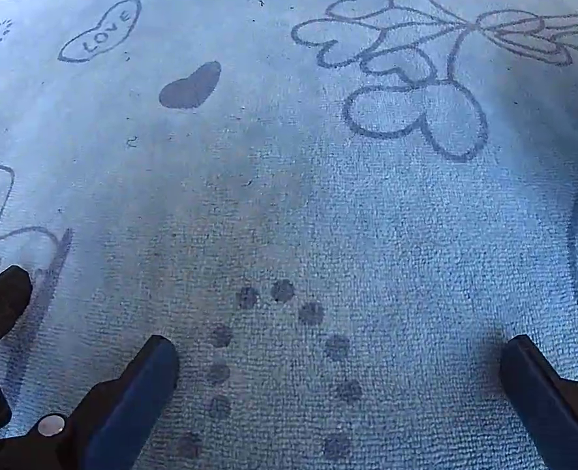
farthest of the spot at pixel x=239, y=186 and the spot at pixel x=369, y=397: The spot at pixel x=239, y=186
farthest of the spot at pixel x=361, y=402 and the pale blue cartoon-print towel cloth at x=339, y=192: The pale blue cartoon-print towel cloth at x=339, y=192
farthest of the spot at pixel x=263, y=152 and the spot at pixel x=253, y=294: The spot at pixel x=263, y=152
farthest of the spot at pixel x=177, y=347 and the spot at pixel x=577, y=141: The spot at pixel x=577, y=141
